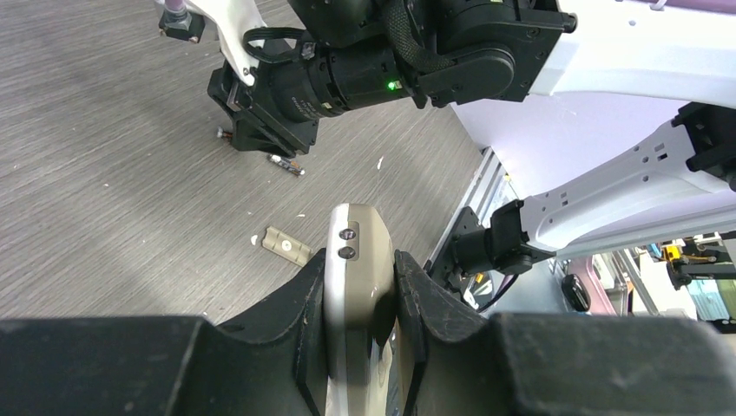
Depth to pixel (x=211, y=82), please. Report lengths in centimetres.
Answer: 27.9 cm
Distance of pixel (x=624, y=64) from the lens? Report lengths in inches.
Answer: 9.0 in
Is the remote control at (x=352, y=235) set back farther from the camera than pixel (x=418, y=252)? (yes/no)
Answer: No
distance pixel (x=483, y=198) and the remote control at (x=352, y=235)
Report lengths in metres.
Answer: 0.636 m
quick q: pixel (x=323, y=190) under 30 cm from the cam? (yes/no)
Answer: No
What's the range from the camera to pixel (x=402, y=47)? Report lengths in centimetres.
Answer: 22.4 cm
